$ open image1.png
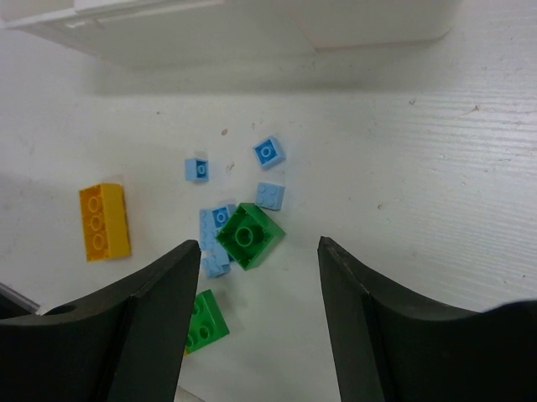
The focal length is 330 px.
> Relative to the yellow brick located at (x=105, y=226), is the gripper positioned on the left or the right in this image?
right
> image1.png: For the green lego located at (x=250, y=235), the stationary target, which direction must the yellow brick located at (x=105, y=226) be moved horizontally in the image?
right
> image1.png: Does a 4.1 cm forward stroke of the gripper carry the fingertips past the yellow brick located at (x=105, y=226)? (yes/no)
no
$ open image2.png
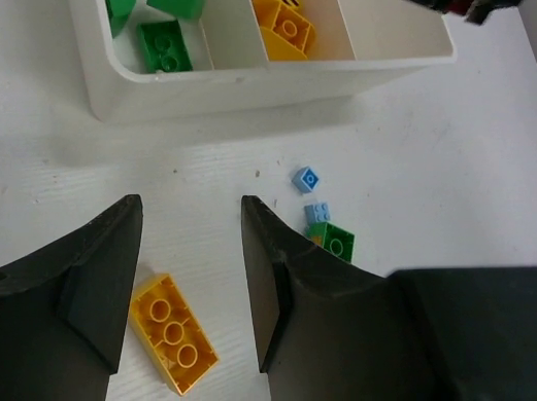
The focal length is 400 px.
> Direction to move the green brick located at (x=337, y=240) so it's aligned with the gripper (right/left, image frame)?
left
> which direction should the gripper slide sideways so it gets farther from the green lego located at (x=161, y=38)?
right
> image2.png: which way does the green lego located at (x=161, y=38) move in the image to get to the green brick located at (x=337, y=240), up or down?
down
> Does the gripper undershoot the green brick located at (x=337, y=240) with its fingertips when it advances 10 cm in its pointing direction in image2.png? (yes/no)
no
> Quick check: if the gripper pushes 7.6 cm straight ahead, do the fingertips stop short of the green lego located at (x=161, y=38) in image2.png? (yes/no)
yes
